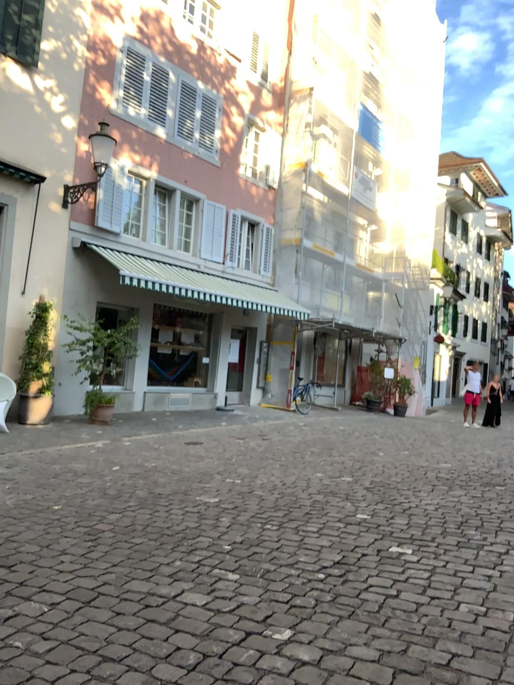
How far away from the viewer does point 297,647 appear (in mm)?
2420

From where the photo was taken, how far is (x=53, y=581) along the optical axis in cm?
318

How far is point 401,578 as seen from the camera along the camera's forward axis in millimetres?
3248

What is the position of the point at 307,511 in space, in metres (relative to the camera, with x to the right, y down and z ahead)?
(0.42, 1.41, 4.57)

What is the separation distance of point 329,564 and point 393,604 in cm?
62

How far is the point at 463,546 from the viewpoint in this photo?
12.6 feet

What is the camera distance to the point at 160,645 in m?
2.46

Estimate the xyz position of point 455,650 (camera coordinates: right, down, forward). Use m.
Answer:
(0.83, 1.32, 2.39)

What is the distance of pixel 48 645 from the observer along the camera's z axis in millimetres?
2477

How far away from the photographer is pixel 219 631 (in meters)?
2.58

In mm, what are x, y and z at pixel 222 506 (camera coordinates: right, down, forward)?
(-275, 1394, 4664)

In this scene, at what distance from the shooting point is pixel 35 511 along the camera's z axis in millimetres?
4383

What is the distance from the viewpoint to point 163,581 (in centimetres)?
318

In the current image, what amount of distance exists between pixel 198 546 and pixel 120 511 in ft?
3.21
